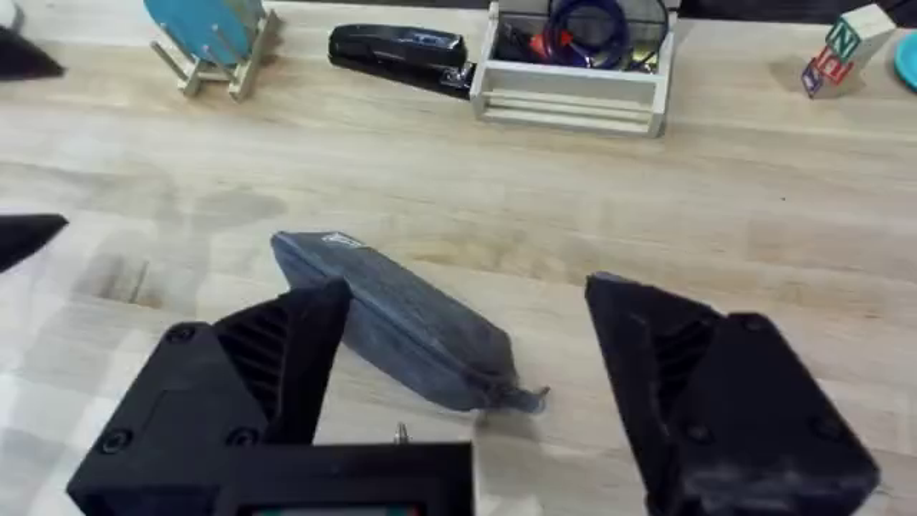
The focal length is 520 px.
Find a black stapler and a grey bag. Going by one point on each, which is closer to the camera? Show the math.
Black stapler: at (416, 56), depth ≈ 54.0 cm
Grey bag: at (416, 331), depth ≈ 37.8 cm
Compare the depths: 37.8 < 54.0
Closer: grey bag
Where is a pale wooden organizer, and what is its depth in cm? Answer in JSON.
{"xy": [606, 101], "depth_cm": 51.8}
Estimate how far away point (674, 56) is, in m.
0.540
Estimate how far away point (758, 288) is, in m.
0.441
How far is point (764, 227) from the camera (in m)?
0.460
